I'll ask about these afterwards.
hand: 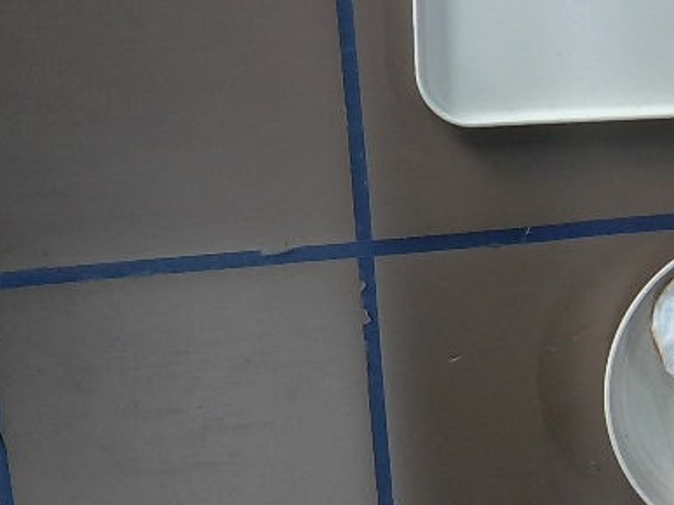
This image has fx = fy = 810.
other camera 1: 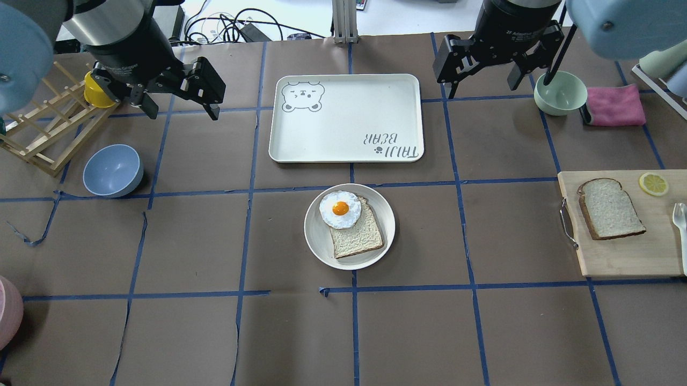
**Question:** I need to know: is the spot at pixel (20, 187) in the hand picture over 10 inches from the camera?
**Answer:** Yes

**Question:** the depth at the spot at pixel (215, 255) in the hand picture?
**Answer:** About 20 inches

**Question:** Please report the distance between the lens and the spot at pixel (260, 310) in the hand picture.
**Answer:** About 20 inches

